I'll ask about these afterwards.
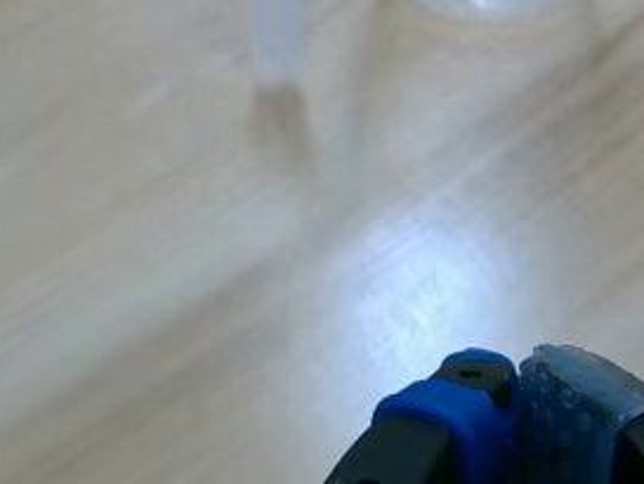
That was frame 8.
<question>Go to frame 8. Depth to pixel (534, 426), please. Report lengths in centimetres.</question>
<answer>Around 11cm.</answer>
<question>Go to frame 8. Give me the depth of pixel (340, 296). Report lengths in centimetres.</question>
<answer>Around 26cm.</answer>
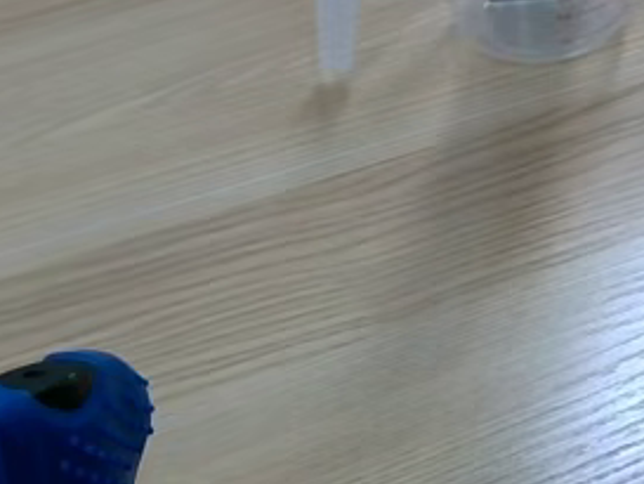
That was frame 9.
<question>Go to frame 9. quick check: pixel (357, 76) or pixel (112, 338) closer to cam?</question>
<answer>Pixel (112, 338).</answer>
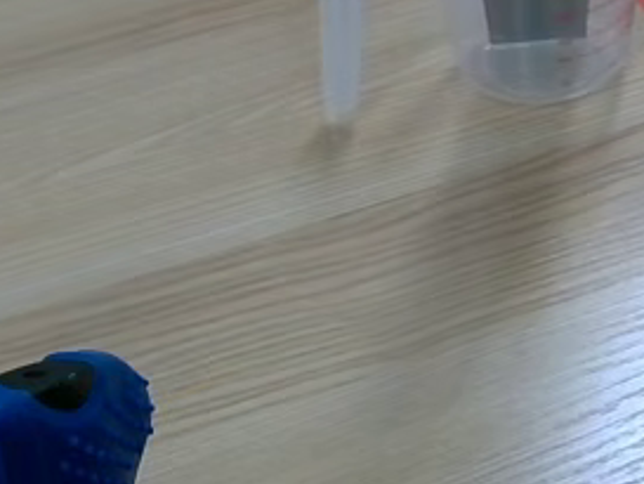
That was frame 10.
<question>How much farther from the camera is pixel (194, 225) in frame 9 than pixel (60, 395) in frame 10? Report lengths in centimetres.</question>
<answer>26cm.</answer>
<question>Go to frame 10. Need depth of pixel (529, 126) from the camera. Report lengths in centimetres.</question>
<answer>Around 38cm.</answer>
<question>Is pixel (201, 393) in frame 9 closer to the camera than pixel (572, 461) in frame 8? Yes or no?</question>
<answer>No.</answer>
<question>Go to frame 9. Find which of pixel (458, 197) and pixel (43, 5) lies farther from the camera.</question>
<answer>Pixel (43, 5).</answer>
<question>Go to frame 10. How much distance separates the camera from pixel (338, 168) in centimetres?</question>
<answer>Around 39cm.</answer>
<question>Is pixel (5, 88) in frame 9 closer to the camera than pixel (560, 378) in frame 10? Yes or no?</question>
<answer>No.</answer>
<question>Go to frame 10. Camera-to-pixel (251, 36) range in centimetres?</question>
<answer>Around 47cm.</answer>
